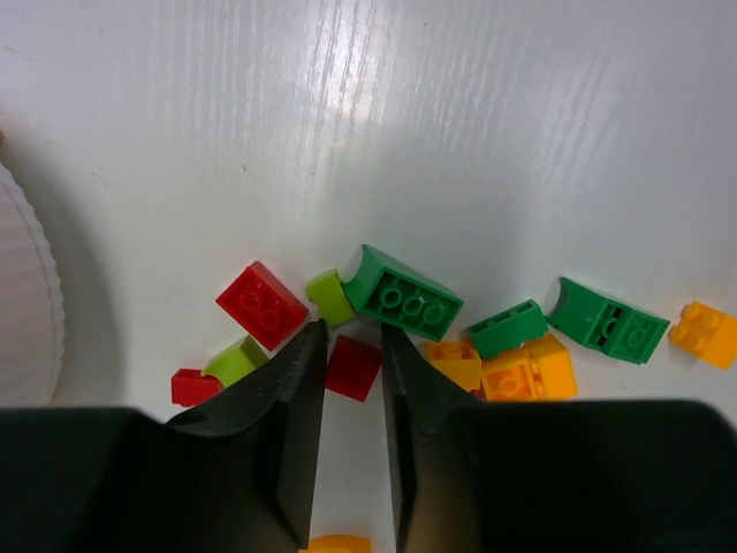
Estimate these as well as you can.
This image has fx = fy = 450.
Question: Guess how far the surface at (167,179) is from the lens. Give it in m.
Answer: Maybe 0.139 m.

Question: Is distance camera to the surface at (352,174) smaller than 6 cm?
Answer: no

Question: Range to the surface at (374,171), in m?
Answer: It's roughly 0.138 m from the lens.

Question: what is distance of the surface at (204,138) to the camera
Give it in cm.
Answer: Approximately 13.6 cm.

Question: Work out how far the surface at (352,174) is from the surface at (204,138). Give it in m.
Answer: About 0.046 m, straight-line.

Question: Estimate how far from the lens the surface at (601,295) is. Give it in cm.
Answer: Close to 13.2 cm.

